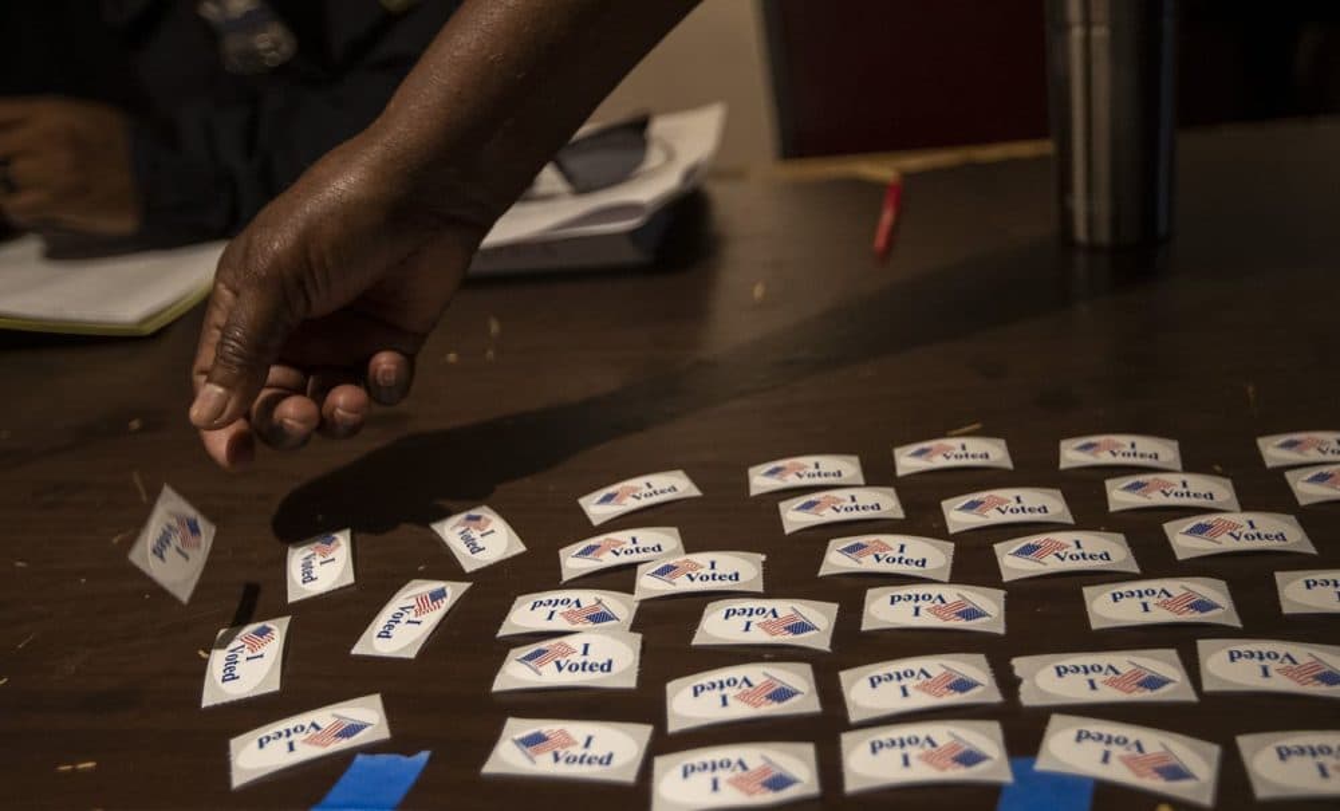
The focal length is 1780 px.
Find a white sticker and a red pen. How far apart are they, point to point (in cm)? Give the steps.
White sticker: pixel (1102, 677), depth ~ 62.3 cm
Red pen: pixel (889, 216), depth ~ 107.4 cm
Gap in the image plane ~ 21.0 cm
Depth gap = 107.4 - 62.3 = 45.1 cm
Straight-line distance = sqrt(gap in the image plane**2 + depth gap**2) = sqrt(21.0**2 + 45.1**2) = 49.7 cm
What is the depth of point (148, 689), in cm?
68.7
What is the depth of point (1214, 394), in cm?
79.8
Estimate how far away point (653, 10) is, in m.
0.830
